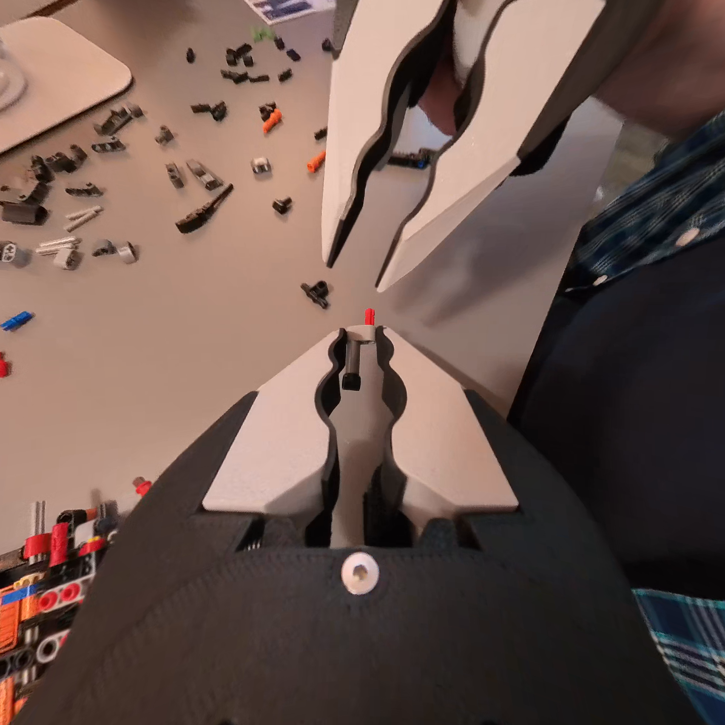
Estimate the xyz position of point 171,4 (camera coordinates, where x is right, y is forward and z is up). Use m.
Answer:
(-0.214, 0.342, 0.402)

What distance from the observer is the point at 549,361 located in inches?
7.71

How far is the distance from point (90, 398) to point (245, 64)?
1.127 ft

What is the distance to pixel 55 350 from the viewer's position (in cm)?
19.2

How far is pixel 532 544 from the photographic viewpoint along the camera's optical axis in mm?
57

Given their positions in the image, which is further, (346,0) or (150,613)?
(346,0)

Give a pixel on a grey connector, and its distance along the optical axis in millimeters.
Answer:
(363, 334), 146 millimeters

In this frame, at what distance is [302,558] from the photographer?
51 mm

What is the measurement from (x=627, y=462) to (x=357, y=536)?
129 millimetres

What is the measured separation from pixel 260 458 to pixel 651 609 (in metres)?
0.14

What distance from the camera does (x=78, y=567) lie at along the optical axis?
12.4 centimetres

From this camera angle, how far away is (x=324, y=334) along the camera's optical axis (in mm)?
203

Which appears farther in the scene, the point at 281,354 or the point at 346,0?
the point at 281,354

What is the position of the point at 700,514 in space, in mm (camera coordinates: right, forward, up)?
(114, 102, -51)

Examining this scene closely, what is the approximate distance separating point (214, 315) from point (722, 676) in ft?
0.85

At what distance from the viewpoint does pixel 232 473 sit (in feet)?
0.23

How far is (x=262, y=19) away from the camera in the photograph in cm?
33.6

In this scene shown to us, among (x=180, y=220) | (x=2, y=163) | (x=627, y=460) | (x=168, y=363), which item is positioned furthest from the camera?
(x=2, y=163)
